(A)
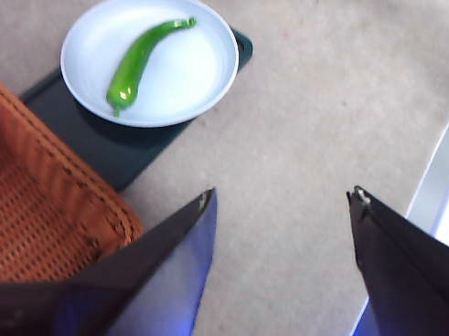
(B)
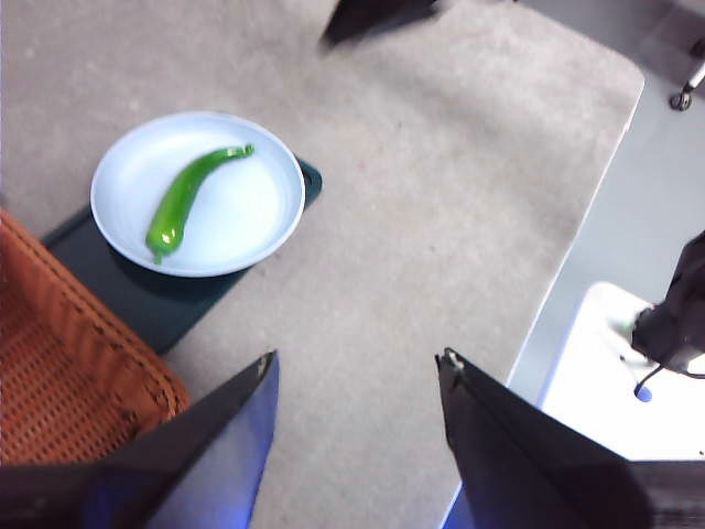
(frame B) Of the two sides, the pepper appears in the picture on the left.
